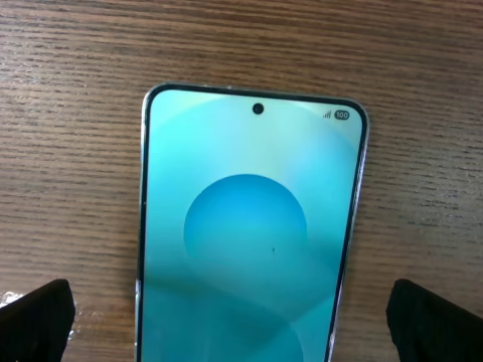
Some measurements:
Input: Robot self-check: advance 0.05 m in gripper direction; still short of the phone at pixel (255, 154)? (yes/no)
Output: no
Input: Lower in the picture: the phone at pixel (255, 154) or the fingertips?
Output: the fingertips
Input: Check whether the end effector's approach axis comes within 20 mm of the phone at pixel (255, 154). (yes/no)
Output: no
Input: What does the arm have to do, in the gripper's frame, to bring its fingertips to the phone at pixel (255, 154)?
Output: right: 0.008 m, then up: 0.033 m, then forward: 0.030 m
